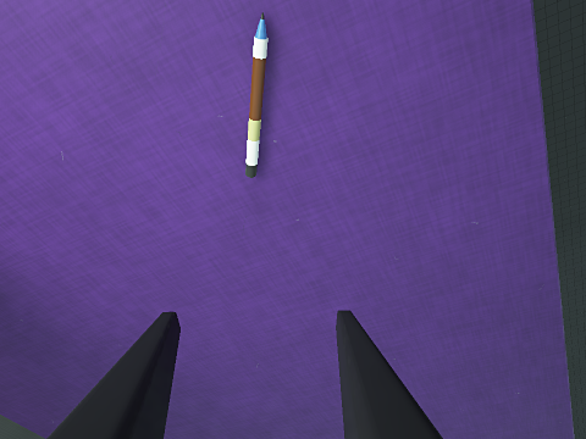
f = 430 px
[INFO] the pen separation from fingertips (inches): 6.2
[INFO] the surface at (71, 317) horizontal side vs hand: left
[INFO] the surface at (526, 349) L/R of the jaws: right
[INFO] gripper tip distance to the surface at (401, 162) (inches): 7.6
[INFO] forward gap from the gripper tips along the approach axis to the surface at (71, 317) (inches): 6.4
